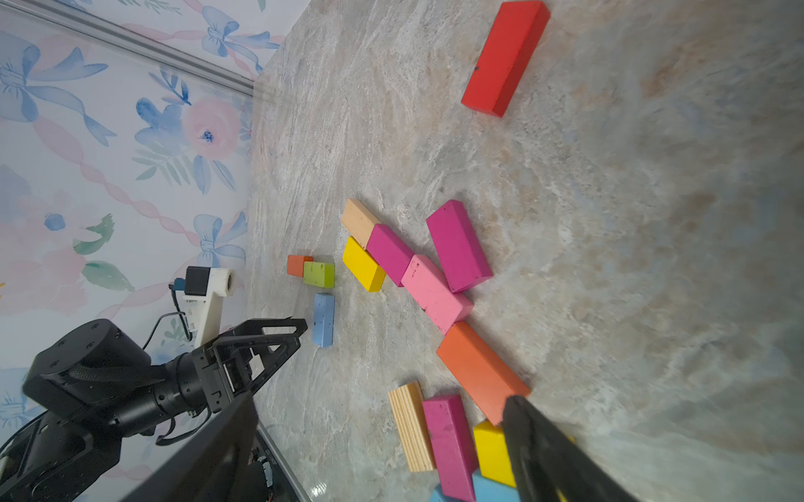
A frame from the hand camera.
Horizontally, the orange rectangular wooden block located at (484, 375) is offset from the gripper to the right.
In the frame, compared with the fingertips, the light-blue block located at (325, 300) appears higher.
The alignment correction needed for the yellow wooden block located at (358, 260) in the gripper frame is 31 mm to the left and 58 mm down.
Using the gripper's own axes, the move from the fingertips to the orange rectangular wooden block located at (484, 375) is 66 mm to the right, 66 mm down and 72 mm forward.
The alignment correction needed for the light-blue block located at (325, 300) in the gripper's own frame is 78 mm to the left and 124 mm down.
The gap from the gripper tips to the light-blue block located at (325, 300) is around 273 mm.
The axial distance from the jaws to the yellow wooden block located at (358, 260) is 208 mm.
